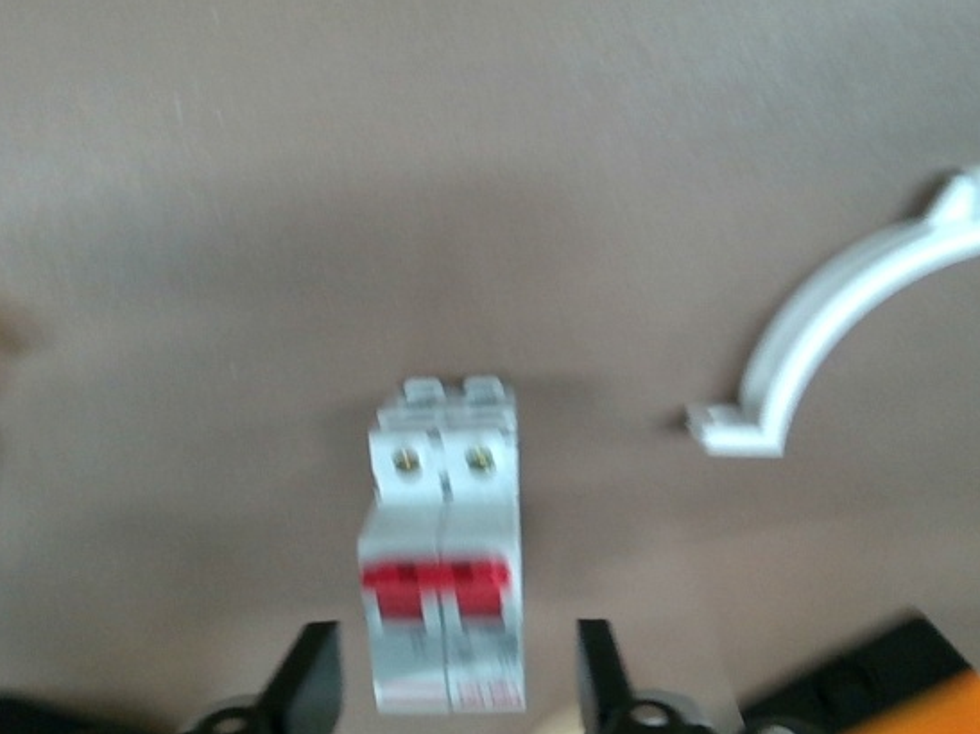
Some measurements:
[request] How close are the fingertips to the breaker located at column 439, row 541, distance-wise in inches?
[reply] 1
